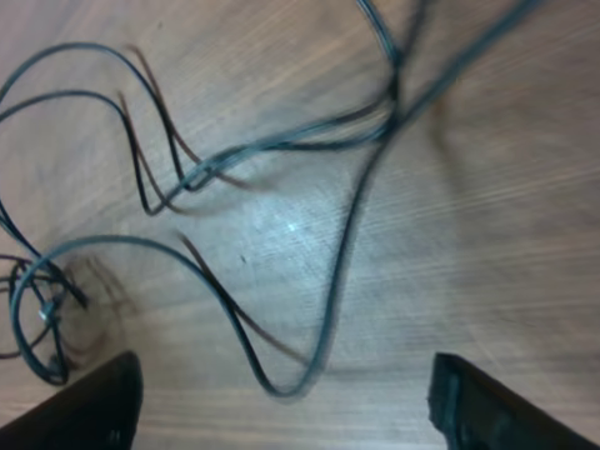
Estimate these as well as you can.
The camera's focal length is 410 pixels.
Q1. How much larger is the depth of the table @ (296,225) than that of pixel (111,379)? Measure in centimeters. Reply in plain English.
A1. The table @ (296,225) is 10.4 cm farther back.

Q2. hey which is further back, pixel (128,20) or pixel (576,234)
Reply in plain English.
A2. It's pixel (128,20).

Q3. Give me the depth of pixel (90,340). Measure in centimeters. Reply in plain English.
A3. 30.2 cm.

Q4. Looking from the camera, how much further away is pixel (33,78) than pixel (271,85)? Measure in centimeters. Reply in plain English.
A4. About 16.4 cm further away.

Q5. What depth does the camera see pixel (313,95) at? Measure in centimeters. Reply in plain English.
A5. 17.5 cm from the camera.

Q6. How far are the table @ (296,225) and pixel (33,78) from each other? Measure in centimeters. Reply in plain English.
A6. ~31.8 cm

